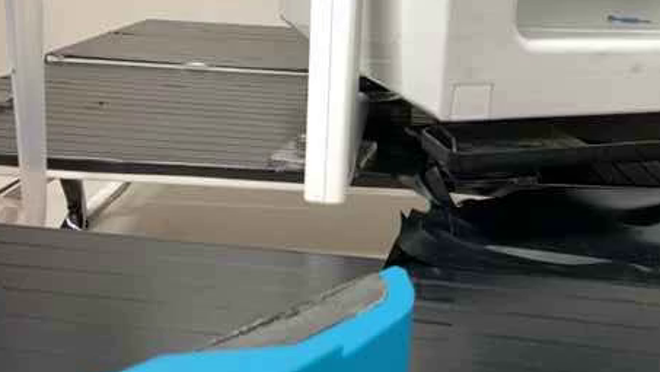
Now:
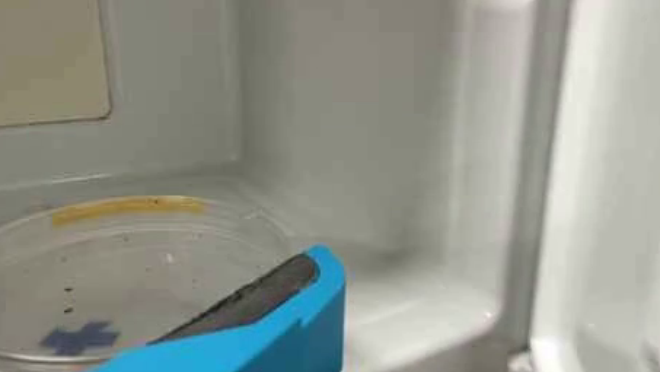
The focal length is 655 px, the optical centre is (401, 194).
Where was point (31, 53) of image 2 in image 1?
out of view
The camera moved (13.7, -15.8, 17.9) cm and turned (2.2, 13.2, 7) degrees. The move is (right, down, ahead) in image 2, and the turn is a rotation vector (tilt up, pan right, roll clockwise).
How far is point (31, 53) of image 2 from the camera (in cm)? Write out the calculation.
Match in image 1: out of view, so can't triangulate
Estimated depth ≈ 36.3 cm
